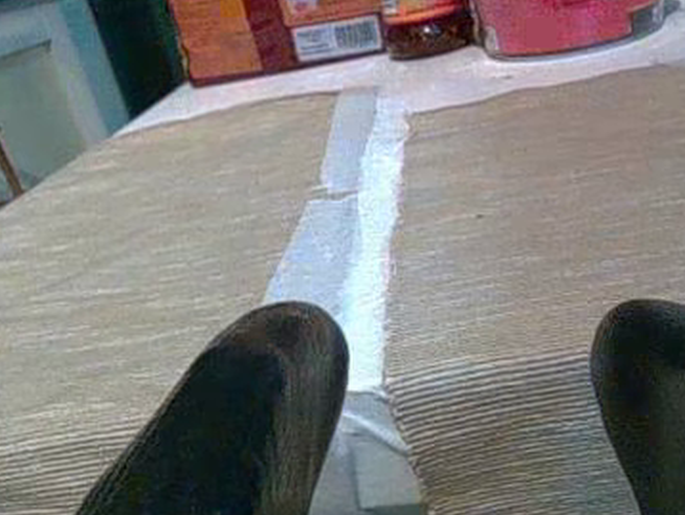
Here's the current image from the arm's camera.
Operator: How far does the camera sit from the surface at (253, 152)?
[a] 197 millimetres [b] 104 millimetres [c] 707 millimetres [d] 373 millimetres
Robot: [d] 373 millimetres
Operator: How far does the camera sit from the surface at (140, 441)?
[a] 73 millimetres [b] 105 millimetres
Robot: [a] 73 millimetres
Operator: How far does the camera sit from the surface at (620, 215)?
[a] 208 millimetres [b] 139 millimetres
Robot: [a] 208 millimetres
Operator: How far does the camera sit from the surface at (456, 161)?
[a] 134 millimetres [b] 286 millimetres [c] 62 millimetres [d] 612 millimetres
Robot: [b] 286 millimetres
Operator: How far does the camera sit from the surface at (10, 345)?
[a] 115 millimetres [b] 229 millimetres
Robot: [b] 229 millimetres
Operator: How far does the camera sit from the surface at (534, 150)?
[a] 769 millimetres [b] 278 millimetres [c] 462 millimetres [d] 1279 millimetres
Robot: [b] 278 millimetres
